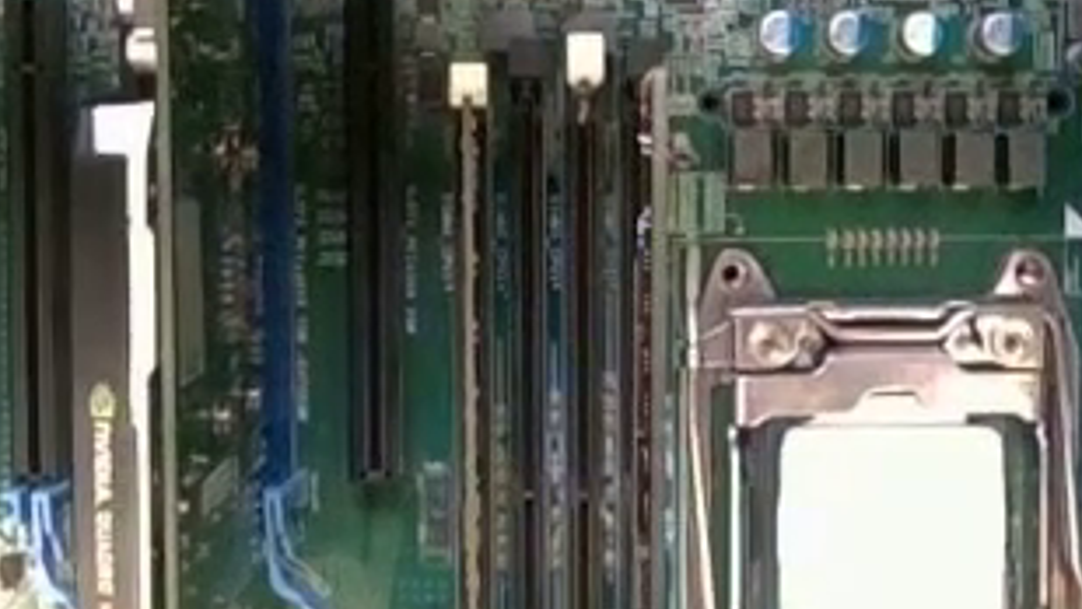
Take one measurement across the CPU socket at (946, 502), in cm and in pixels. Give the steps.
Real size ≈ 6.6 cm
Opposite edges: (726, 502), (1073, 502)
Size in pixels = 1073 − 726 = 347 px
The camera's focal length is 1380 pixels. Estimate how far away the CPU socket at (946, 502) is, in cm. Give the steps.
Distance = focal length × real size / size in pixels = 1380 × 6.6 / 347 = 26.2 cm
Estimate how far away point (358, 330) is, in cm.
25.5
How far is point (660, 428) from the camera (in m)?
0.257
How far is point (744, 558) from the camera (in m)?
0.257
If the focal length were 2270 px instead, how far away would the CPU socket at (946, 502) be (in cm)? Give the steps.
Distance = focal length × real size / size in pixels = 2270 × 6.6 / 347 = 43.2 cm
